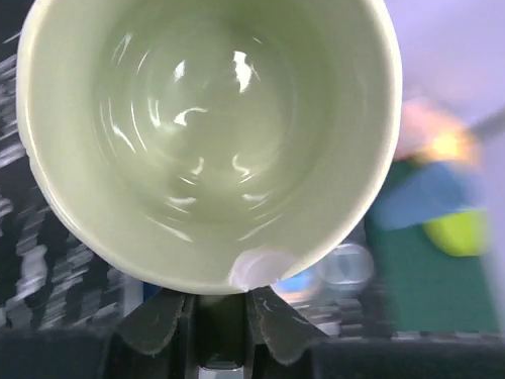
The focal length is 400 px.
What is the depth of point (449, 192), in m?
0.568
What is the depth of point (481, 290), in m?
0.709
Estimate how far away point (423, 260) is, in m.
0.671
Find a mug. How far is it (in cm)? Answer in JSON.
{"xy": [209, 112], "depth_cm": 12.8}
